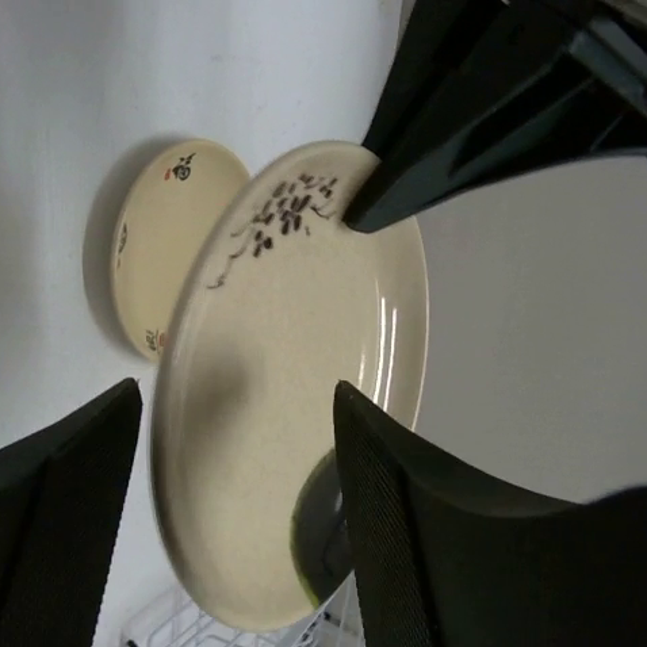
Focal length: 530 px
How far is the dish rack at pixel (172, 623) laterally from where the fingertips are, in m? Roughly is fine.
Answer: left by 0.07
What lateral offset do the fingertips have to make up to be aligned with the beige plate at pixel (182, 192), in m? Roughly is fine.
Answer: left by 0.05
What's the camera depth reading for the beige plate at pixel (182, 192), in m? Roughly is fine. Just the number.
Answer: 0.35
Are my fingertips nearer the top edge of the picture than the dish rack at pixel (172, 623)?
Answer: yes
